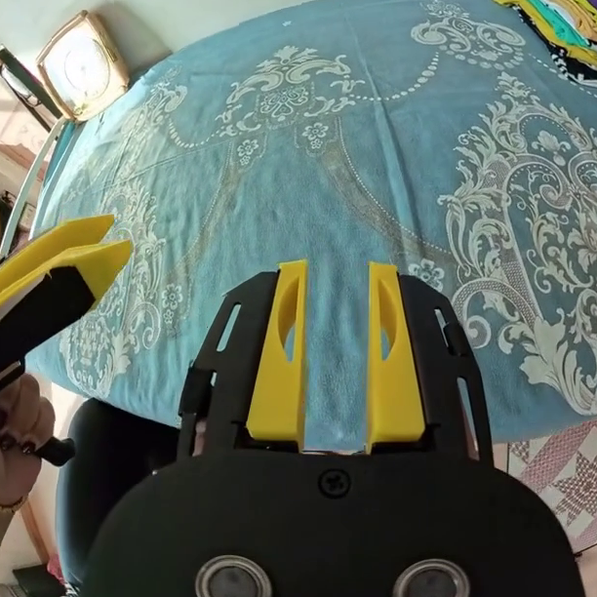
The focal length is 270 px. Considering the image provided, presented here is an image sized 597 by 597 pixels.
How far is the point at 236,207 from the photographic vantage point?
1.435 ft

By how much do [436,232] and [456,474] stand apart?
12.88 inches

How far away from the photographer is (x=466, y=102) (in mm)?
331

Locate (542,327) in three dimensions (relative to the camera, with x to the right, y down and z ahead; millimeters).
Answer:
(282, 41, 239)

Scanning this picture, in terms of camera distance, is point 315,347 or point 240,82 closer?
point 315,347

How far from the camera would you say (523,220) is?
0.888ft

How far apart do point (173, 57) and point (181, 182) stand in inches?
30.41

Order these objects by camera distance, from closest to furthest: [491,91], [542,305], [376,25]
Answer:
[542,305]
[491,91]
[376,25]

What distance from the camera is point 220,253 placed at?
424mm

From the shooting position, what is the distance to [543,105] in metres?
0.28

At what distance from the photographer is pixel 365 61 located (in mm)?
430

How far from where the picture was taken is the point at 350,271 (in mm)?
342

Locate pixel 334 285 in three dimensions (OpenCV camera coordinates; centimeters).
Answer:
(4.5, -1.7, 34.5)

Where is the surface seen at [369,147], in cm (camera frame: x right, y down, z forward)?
(10.6, -23.4, 37.6)

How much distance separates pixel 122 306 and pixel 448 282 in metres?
0.56

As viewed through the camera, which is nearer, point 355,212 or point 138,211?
point 355,212

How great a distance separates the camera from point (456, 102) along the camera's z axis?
13.33 inches

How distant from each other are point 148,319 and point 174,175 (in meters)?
0.31

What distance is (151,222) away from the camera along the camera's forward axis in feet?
1.68

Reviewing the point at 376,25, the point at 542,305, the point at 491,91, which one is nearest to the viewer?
the point at 542,305

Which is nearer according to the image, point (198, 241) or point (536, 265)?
point (536, 265)

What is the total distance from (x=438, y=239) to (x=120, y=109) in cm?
117.2

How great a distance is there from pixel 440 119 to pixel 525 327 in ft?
1.13
